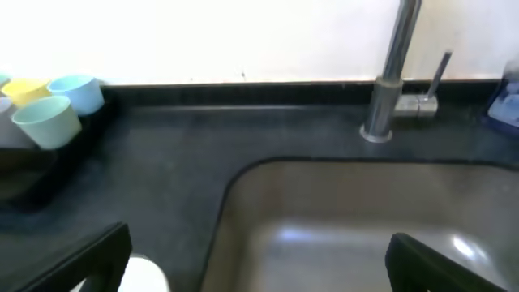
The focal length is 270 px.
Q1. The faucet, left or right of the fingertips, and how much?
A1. right 16.0 centimetres

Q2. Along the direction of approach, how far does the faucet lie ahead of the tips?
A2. 27.1 centimetres

